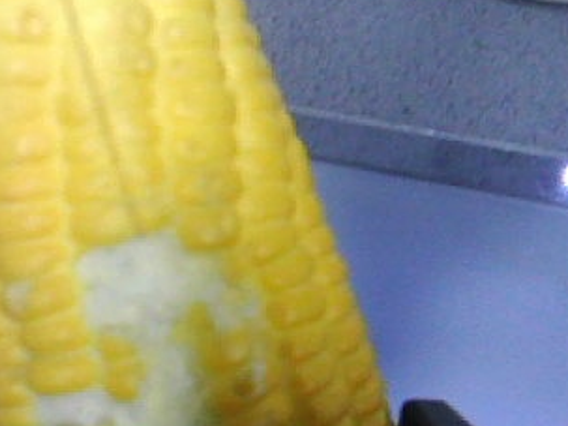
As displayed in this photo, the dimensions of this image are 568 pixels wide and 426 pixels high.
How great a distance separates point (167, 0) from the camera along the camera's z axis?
94 millimetres

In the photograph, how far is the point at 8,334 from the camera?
0.305ft

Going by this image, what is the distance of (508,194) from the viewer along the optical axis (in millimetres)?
514

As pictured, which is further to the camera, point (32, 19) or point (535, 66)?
point (535, 66)

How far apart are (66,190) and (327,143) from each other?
16.90 inches

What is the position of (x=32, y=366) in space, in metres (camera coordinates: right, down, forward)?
(-0.026, 0.016, 0.093)

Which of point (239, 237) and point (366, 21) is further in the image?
point (366, 21)

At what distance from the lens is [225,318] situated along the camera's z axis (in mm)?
94

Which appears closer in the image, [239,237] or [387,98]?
[239,237]

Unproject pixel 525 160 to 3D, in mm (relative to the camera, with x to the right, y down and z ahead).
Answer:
(125, -27, 496)

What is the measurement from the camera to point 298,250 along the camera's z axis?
0.100 m

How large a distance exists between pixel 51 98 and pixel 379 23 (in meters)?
0.461

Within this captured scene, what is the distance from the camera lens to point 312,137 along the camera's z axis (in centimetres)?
51.3

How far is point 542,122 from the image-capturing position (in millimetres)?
500

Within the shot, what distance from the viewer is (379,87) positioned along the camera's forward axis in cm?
51.2

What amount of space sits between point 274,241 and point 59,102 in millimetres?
26

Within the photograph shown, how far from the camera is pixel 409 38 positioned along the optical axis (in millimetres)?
529

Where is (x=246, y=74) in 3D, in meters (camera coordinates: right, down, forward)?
(-0.004, -0.015, 0.099)

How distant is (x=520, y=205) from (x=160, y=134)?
0.450m
